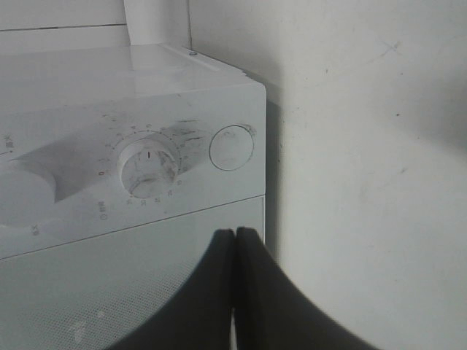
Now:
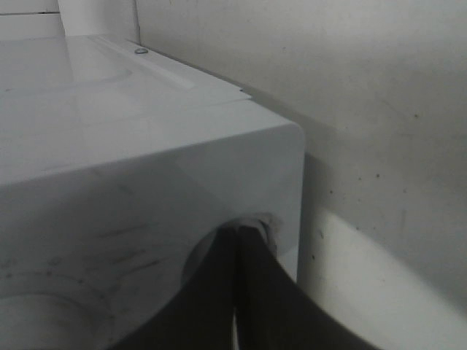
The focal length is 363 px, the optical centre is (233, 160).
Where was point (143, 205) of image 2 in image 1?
[194, 111]
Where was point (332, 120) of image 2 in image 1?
[283, 85]
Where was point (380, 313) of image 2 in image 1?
[302, 177]
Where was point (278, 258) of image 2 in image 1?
[255, 150]
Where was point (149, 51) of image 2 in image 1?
[197, 53]
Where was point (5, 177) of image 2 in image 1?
[149, 94]
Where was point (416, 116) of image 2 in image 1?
[307, 78]
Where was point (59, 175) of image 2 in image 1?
[166, 95]
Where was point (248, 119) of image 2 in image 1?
[241, 82]
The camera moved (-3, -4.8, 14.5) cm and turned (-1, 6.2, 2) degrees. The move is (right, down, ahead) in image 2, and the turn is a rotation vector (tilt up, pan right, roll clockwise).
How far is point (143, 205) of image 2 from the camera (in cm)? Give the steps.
Same point in image 1: (194, 111)
Lens distortion: small
Without the rotation = (194, 111) rotated by (1, -6.2, -2) degrees = (152, 106)
Parallax in y = 106 − 205 = -99 px
Pixels from centre = 106 − 160 = -54 px
Depth = (focal length × move down − pixels from centre × move ahead) / parallax = (363 × (-4.8) − (-54) × 14.5) / (-99) = (-1742.4 − (-783)) / (-99) = -959.4 / (-99) = 9.7 cm
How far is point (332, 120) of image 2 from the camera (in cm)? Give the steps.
Same point in image 1: (283, 85)
Lens distortion: small
Without the rotation = (283, 85) rotated by (1, -6.2, -2) degrees = (241, 78)
Parallax in x = 241 − 332 = -91 px
Pixels from centre = 241 − 233 = 8 px
Depth = (focal length × move right − pixels from centre × move ahead) / parallax = (363 × (-3) − 8 × 14.5) / (-91) = (-1089 − 116) / (-91) = -1205 / (-91) = 13.2 cm
